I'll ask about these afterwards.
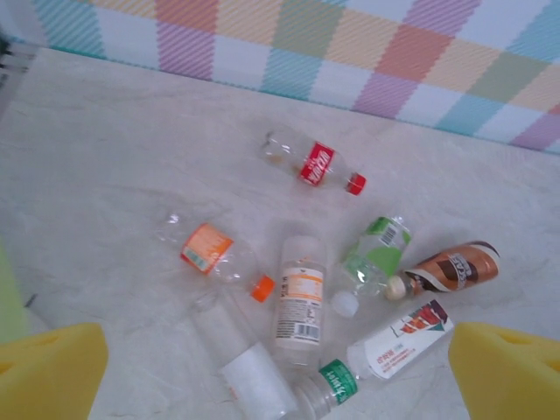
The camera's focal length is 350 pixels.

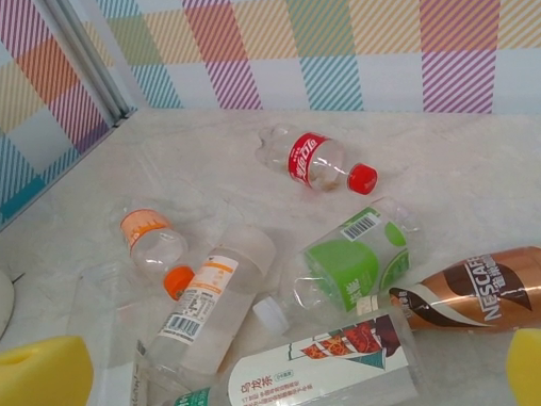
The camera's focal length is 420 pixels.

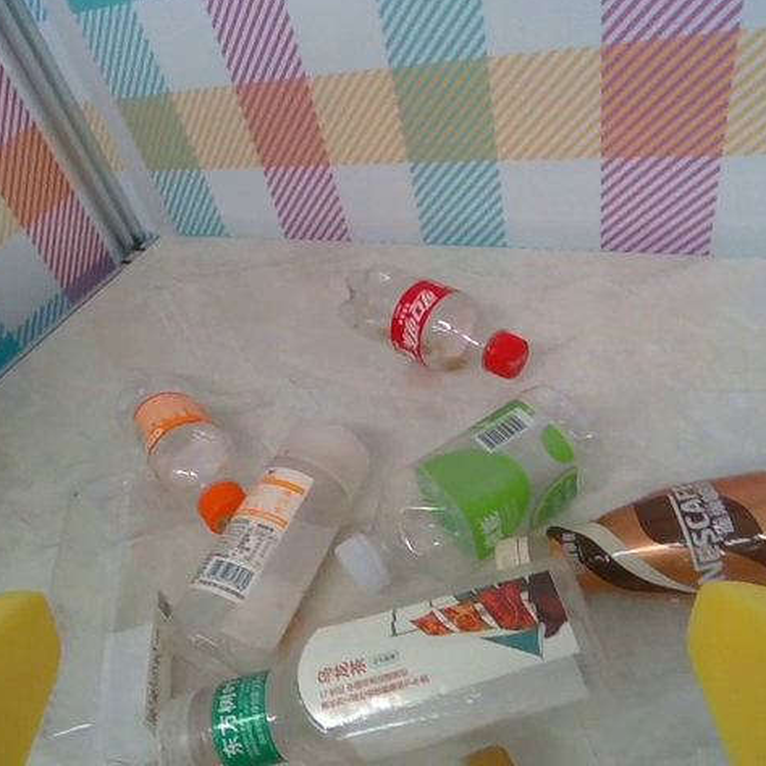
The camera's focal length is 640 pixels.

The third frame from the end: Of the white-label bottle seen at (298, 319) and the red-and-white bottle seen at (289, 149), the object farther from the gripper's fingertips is the red-and-white bottle.
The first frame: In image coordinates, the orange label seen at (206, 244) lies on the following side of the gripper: left.
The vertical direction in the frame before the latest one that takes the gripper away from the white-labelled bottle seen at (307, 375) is up.
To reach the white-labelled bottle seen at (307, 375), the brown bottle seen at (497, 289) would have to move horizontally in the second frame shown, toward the left.
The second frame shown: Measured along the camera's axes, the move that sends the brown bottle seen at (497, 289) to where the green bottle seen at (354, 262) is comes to 94 millimetres to the left, 11 millimetres up and 50 millimetres forward.
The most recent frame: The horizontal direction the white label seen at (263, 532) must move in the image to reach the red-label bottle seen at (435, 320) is right.
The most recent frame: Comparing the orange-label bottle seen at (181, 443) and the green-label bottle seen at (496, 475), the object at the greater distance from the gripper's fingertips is the orange-label bottle.
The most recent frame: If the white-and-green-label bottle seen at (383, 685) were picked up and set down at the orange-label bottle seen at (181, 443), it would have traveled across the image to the left.
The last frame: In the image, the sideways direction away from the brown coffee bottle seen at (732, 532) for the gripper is left.
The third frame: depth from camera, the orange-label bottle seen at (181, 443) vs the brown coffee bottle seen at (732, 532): farther
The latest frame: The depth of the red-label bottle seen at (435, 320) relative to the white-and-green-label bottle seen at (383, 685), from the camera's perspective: farther.
